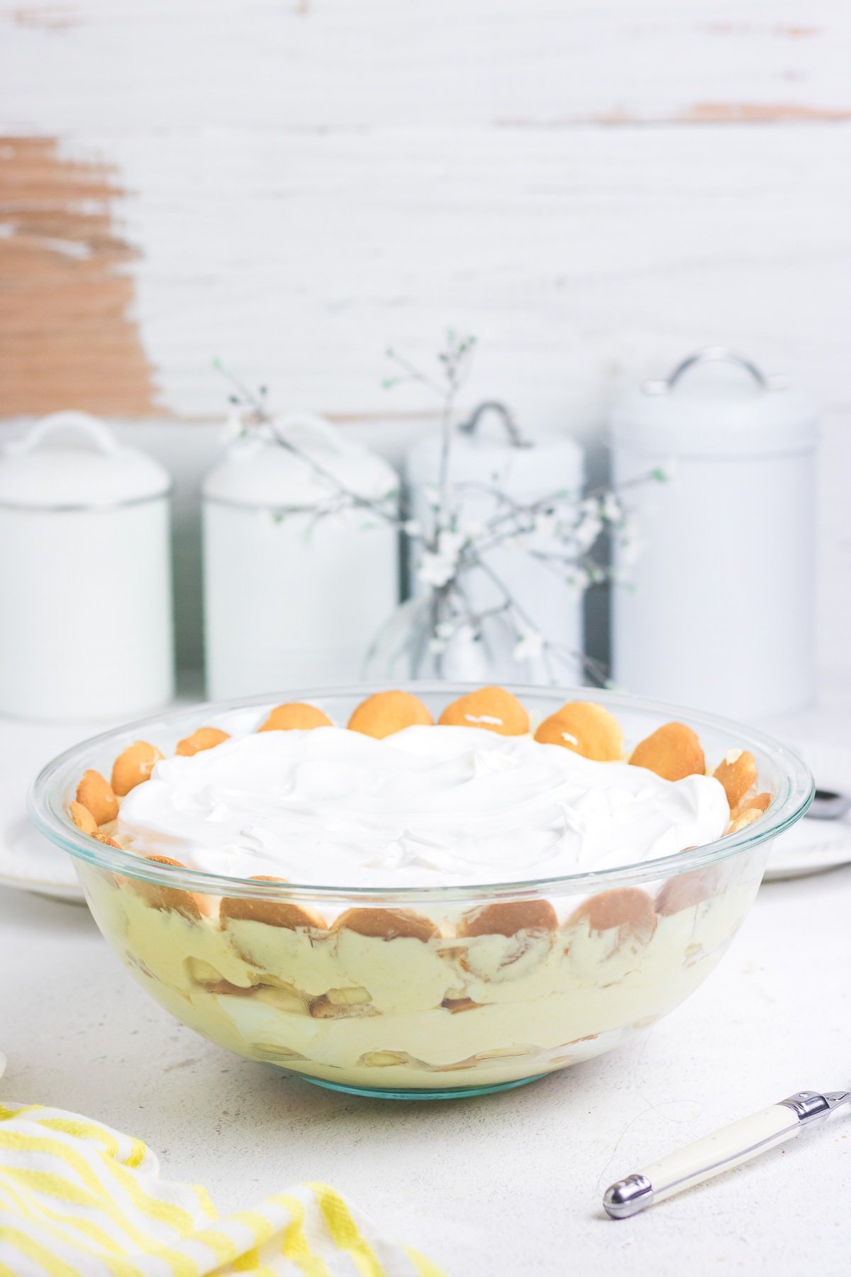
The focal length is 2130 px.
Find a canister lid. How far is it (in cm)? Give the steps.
Pixel: (716, 410)
Edges: (611, 413), (815, 410)
Size in pixels = √((815 − 611)² + (413 − 410)²) = 204 px
Real size ≈ 11.8 cm
Depth = focal length × real size ÷ size in pixels = 2130 × 11.8 ÷ 204 = 123.2 cm
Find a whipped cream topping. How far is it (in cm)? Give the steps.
Pixel: (413, 809)
Edges: (123, 809), (725, 814)
Size in pixels = √((725 − 123)² + (814 − 809)²) = 602 px
Real size ≈ 21.3 cm
Depth = focal length × real size ÷ size in pixels = 2130 × 21.3 ÷ 602 = 75.4 cm
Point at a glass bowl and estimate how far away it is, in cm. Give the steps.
Pixel: (425, 945)
Edges: (106, 932), (737, 926)
Size in pixels = √((737 − 106)² + (932 − 926)²) = 631 px
Real size ≈ 20.4 cm
Depth = focal length × real size ÷ size in pixels = 2130 × 20.4 ÷ 631 = 68.9 cm
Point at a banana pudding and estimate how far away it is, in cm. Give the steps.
Pixel: (419, 882)
Edges: (87, 887), (761, 872)
Size in pixels = √((761 − 87)² + (887 − 872)²) = 674 px
Real size ≈ 22.4 cm
Depth = focal length × real size ÷ size in pixels = 2130 × 22.4 ÷ 674 = 70.8 cm
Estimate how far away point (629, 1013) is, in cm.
70.7
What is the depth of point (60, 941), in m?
0.890
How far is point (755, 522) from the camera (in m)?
1.243
